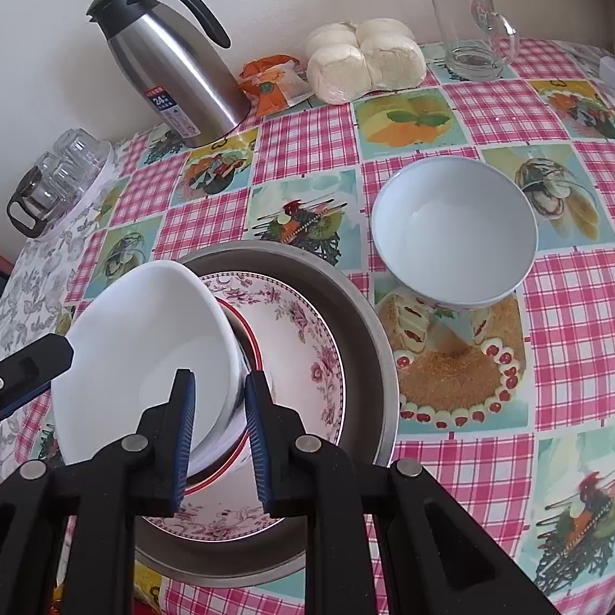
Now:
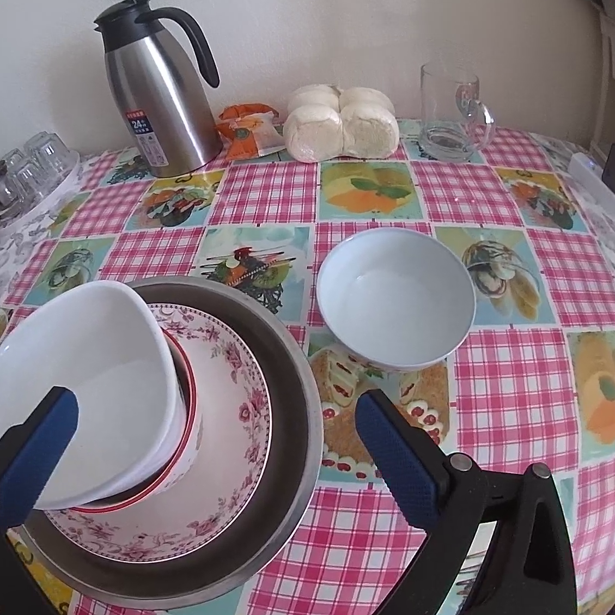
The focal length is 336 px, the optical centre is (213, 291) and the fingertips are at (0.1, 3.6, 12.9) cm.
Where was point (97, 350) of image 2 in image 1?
[157, 333]
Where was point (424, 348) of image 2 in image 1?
[493, 281]
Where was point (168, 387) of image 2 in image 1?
[231, 359]
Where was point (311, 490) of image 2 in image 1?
[392, 445]
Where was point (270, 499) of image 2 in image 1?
[350, 461]
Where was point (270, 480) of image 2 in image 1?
[349, 441]
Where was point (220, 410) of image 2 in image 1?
[291, 374]
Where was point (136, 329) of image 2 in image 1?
[192, 304]
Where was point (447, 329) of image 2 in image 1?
[512, 257]
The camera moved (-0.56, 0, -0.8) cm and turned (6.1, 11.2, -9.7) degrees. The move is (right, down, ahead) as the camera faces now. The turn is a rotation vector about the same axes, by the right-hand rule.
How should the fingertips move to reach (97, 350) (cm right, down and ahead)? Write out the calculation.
In image 1: (157, 333)
Lens distortion: too large to triangulate
Depth ≈ 18.5 cm
Right of the camera ≈ -6.8 cm
Down from the camera ≈ 3.4 cm
From the fingertips = (right, down, depth) - fingertips = (-6.8, 3.4, 18.5) - (0.1, 3.6, 12.9) = (-6.9, -0.2, 5.6) cm
Between the fingers? no
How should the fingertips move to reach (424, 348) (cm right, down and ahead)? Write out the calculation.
In image 1: (493, 281)
Lens distortion: too large to triangulate
Depth ≈ 18.8 cm
Right of the camera ≈ 13.9 cm
Down from the camera ≈ 3.8 cm
From the fingertips = (right, down, depth) - fingertips = (13.9, 3.8, 18.8) - (0.1, 3.6, 12.9) = (13.8, 0.2, 5.9) cm
Between the fingers? no
